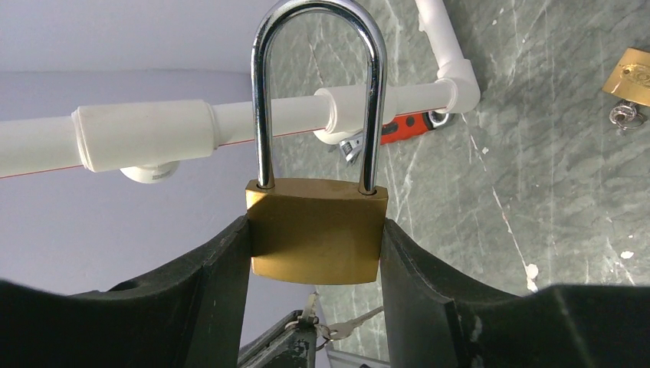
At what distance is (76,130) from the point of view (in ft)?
0.51

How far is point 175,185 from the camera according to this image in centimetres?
70.6

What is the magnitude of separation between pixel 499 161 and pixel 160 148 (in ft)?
0.99

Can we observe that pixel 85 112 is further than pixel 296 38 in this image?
No

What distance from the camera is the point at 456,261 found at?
15.67 inches

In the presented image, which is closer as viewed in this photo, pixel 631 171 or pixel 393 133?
pixel 631 171

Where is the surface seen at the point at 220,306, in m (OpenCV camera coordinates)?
(-0.032, 0.036, 0.095)

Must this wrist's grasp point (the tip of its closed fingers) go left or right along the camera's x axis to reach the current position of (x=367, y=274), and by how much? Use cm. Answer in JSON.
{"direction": "right", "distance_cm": 2.2}

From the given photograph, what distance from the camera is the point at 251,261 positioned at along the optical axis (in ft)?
0.48

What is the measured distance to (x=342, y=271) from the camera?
0.14 m

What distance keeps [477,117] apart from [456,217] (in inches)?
4.59

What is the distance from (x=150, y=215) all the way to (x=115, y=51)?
1.115ft

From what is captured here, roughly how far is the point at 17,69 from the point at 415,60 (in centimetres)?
75.2

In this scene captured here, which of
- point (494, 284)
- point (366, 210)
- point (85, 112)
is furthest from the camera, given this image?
point (494, 284)

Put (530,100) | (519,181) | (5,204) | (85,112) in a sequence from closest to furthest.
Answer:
(85,112), (530,100), (519,181), (5,204)

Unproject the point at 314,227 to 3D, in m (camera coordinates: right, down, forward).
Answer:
(-0.007, 0.018, 0.135)

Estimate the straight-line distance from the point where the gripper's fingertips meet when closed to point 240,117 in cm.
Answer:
9.0

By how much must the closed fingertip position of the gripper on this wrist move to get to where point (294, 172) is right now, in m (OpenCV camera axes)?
(-0.074, -0.041, 0.588)

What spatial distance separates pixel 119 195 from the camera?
0.65m

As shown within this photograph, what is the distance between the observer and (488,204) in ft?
1.15

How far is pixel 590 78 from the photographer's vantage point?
0.839ft

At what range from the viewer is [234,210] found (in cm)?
74.5

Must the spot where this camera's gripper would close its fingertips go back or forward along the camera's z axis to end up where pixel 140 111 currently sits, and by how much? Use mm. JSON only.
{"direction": "forward", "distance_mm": 20}

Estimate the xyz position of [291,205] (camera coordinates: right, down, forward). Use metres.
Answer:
(-0.015, 0.009, 0.131)

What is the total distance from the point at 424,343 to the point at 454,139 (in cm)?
33.0

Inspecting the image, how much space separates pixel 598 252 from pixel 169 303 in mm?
328

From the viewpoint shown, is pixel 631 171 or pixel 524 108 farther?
pixel 524 108
